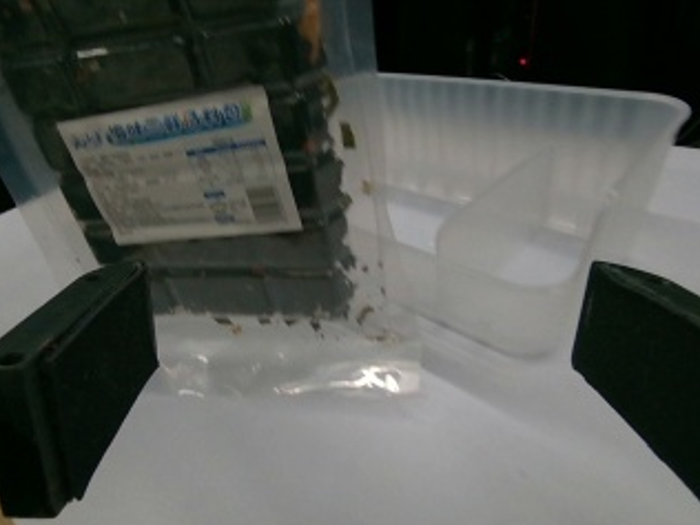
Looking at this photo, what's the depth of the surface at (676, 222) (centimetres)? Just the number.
33.0
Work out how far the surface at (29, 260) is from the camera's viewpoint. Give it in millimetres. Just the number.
387
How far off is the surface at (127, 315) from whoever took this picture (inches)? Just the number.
3.3
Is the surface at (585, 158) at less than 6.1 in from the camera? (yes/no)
No
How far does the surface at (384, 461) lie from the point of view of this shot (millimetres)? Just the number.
210
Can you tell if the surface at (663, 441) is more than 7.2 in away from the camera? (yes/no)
No
